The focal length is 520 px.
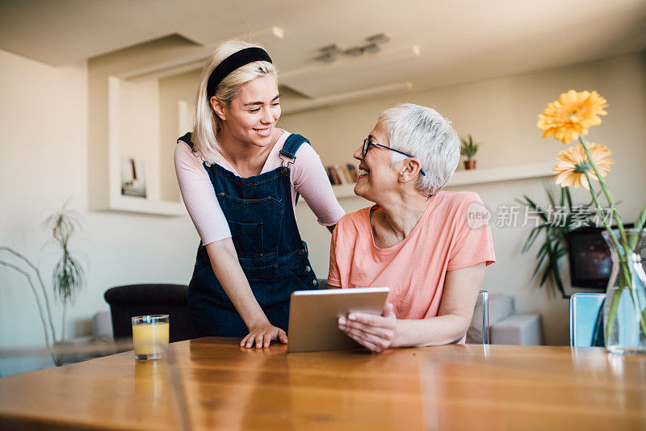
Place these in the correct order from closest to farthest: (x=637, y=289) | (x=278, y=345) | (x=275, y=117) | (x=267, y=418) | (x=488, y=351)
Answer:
(x=267, y=418) → (x=637, y=289) → (x=488, y=351) → (x=278, y=345) → (x=275, y=117)

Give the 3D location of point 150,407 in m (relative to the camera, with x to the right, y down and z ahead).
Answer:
(-0.24, 0.26, 0.72)

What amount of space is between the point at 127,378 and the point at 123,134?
488cm

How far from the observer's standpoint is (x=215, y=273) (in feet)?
5.49

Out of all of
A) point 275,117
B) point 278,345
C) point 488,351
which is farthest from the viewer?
point 275,117

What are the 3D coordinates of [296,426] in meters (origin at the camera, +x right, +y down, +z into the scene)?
(-0.03, 0.24, 0.60)

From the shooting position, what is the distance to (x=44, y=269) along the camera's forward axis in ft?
15.0

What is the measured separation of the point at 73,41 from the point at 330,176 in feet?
9.13

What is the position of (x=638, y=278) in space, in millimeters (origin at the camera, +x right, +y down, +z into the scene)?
(540, 109, 895)

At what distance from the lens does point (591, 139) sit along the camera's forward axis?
495 centimetres

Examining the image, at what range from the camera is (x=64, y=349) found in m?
0.48

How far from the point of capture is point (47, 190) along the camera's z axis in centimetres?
464

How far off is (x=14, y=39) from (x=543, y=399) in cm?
472

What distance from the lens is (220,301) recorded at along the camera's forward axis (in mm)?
1727

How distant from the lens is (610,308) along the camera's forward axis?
3.03 feet

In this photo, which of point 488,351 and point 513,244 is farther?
point 513,244

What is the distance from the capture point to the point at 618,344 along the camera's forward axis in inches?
36.9

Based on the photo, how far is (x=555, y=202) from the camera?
4996 millimetres

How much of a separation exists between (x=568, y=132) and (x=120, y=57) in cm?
484

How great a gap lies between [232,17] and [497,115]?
2.91 m

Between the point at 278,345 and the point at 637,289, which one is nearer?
the point at 637,289

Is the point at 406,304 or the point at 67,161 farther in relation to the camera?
the point at 67,161

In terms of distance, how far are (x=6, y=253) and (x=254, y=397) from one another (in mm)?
4393
